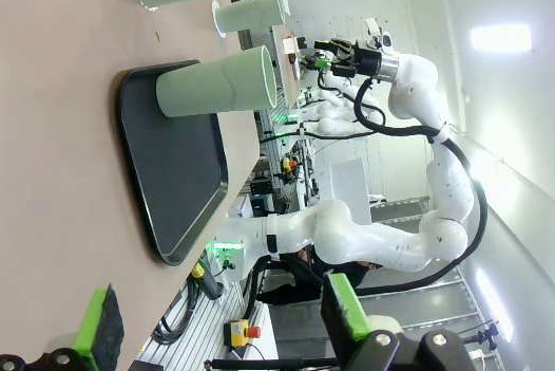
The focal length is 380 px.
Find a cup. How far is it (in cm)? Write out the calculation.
Pixel: (236, 80)
Endpoints: (210, 62), (221, 111)
Size in the image = √((221 - 210)² + (111 - 62)²) = 50 px
Physical size ≈ 6.8 cm
Depth = focal length · physical size / size in the image = 380 · 6.8 / 50 = 51.7 cm
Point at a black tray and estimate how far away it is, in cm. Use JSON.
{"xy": [176, 159], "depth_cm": 56.9}
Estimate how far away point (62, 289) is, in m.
0.302
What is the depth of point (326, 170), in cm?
271.9
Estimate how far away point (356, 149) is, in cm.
549.3
